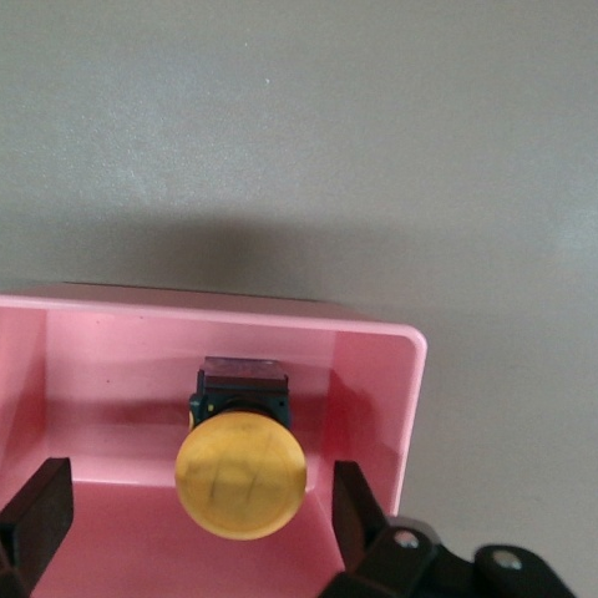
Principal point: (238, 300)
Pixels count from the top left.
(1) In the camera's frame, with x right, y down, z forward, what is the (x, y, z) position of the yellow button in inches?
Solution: (0.0, 1.9, 5.5)
